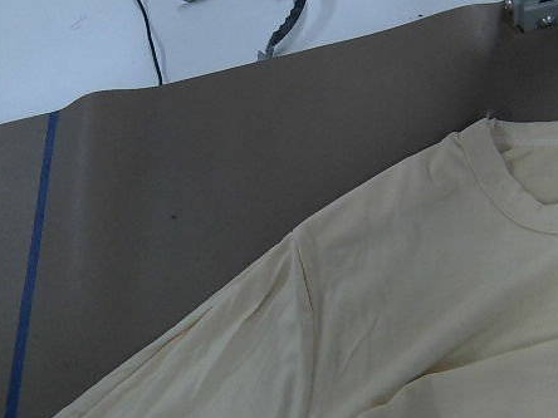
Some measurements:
the spot at <313, 193> camera distance ... 0.38 m
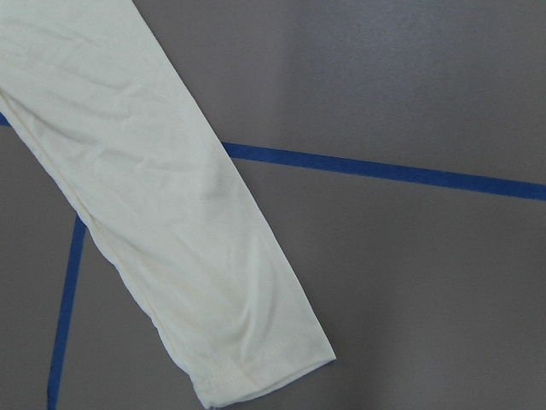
the spot at <181, 231> camera distance ... 0.28 m
